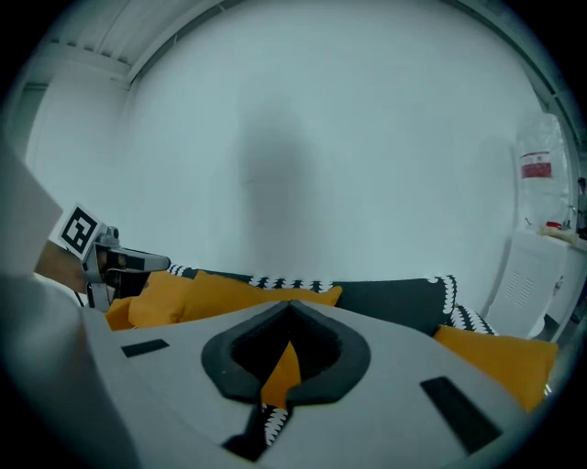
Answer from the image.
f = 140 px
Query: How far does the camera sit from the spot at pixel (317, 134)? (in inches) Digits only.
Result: 14.7
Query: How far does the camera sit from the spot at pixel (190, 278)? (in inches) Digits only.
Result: 21.9
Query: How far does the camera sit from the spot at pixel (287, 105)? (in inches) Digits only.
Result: 14.6
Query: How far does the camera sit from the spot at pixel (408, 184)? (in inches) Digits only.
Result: 13.3
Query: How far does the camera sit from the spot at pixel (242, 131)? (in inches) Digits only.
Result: 16.8
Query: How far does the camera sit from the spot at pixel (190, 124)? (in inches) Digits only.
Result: 18.7
